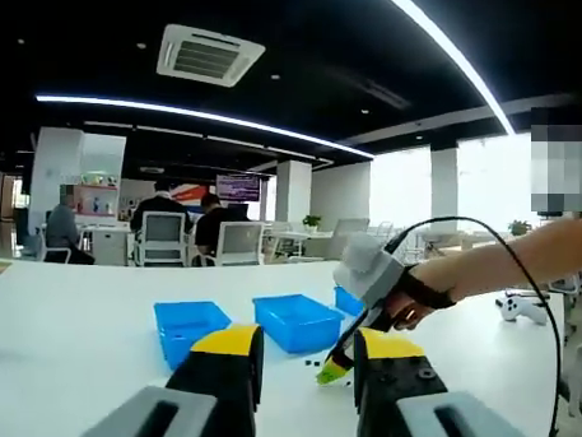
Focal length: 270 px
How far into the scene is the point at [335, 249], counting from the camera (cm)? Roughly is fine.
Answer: 201 cm
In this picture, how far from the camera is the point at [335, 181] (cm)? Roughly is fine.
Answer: 560 cm
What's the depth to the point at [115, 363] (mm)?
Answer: 291 mm
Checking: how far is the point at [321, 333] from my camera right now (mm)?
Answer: 437 mm
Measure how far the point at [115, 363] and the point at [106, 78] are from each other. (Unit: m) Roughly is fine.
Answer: 3.61 m
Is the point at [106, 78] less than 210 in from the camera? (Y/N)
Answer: Y
